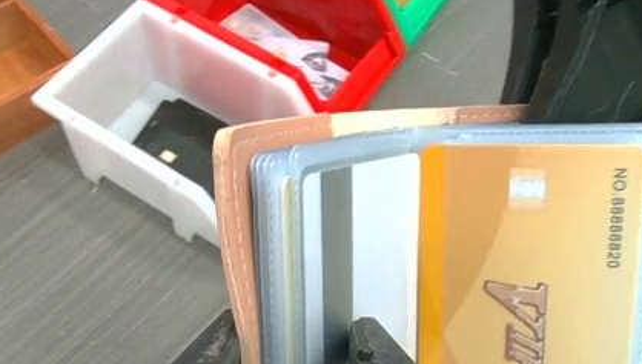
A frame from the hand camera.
**Say how far the surface at (x=86, y=14) is from the surface at (x=240, y=320). Give it in centimetres.**
About 54.8cm

**How far does the camera sit from the surface at (x=343, y=11)? Give it in centimetres.**
About 57.3cm

**Which has more distance from the camera: the surface at (x=360, y=295) or the surface at (x=86, y=14)?**
The surface at (x=86, y=14)

**From the camera's viewpoint, is the surface at (x=420, y=211) closer in than the surface at (x=240, y=320)? Answer yes or no.**
No

**What is the distance between the camera and the surface at (x=592, y=252)? Give it in centimetres.**
About 15.9cm

**How far away from the viewer does the surface at (x=3, y=238) sit? Give it in centimetres.**
About 48.1cm

**The surface at (x=592, y=252) to the surface at (x=343, y=11), how far? Give it in centimetres.**
About 44.6cm

